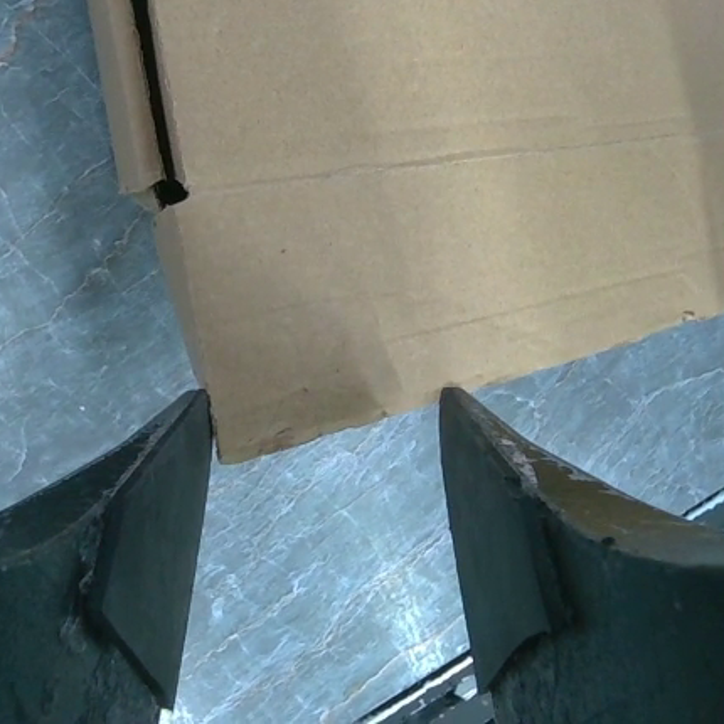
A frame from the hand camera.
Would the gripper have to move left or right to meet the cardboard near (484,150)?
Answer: right
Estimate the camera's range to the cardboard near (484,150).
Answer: about 17.3 cm
